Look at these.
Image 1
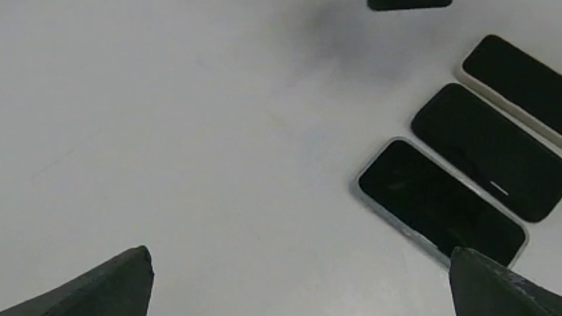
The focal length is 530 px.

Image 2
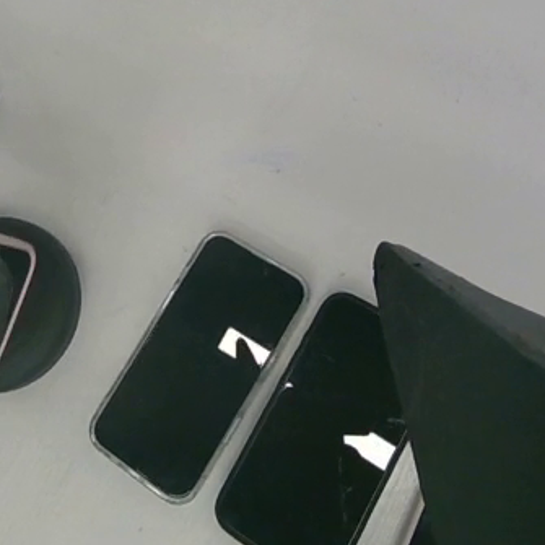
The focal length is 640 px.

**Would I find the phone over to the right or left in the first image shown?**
Right.

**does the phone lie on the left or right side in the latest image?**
Left.

